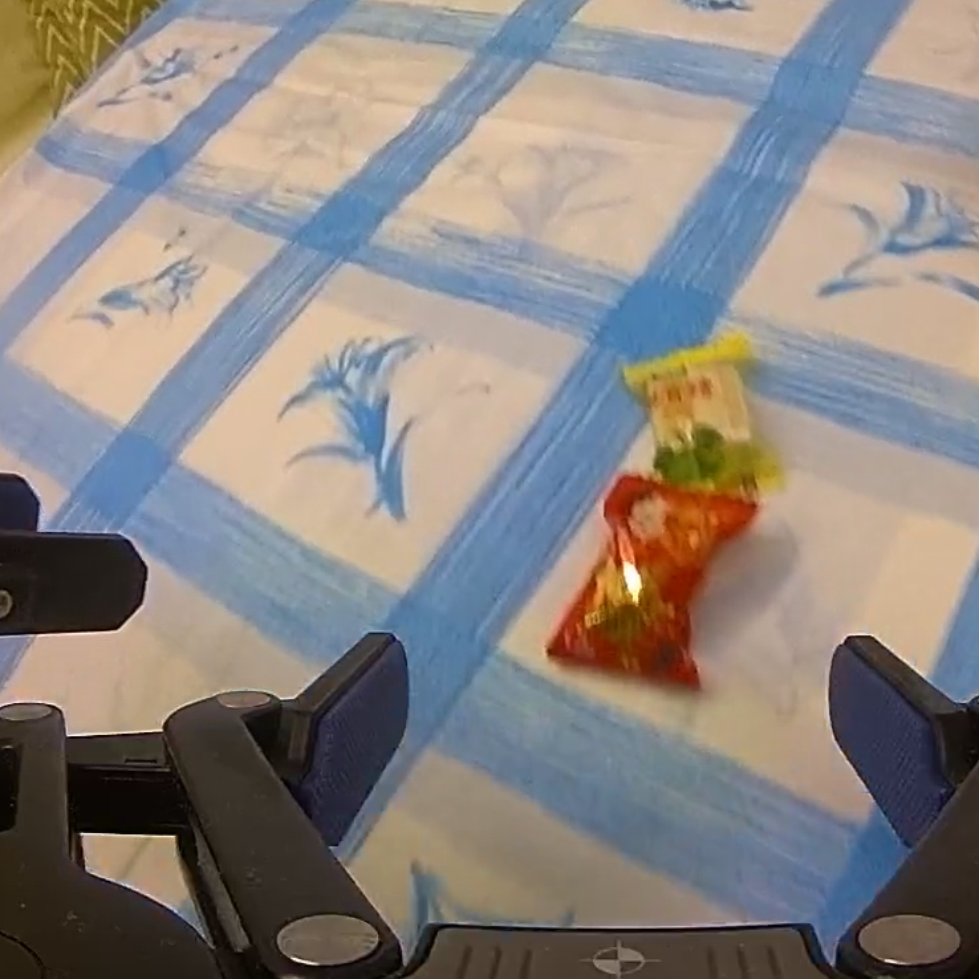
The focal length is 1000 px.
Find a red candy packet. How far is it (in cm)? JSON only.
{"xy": [630, 621], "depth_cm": 20.2}
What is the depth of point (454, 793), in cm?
19.8
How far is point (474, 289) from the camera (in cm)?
28.9
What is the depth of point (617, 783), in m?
0.194
